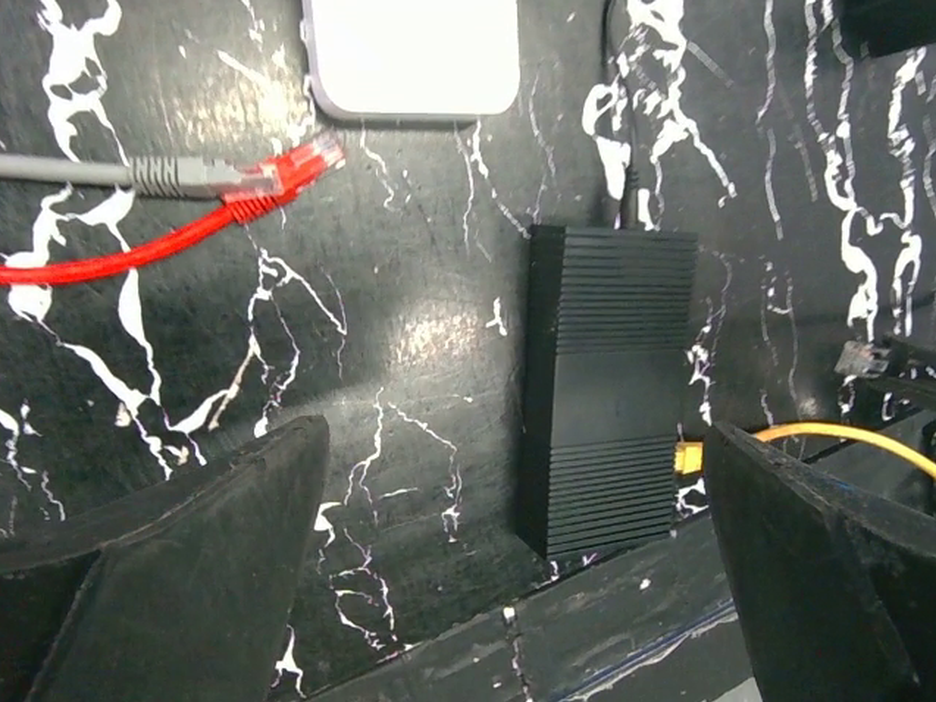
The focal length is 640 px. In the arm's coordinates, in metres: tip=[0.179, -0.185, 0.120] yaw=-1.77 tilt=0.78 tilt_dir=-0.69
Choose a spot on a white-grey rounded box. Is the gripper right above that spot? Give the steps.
White-grey rounded box: at (412, 56)
Spot straight below the gripper: (393, 350)
Gap right in the image ≈ 0.005 m
Gap up in the image ≈ 0.104 m
Image right, in the arm's axes = (cos(yaw), sin(yaw)) = (cos(-1.77), sin(-1.77)) = (-0.198, -0.980)
Image up, in the arm's axes = (-sin(yaw), cos(yaw)) = (0.980, -0.198)
Move = gap right × image right + gap up × image up = 0.005 × (-0.198, -0.980) + 0.104 × (0.980, -0.198) = (0.101, -0.025) m
Goal = tip + move = (0.179, -0.185) + (0.101, -0.025) = (0.280, -0.210) m
Distance to move = √(0.101² + (-0.025)²) = 0.104 m
Lined up (within 0.02 m)? 0.104 ≥ 0.02, so no
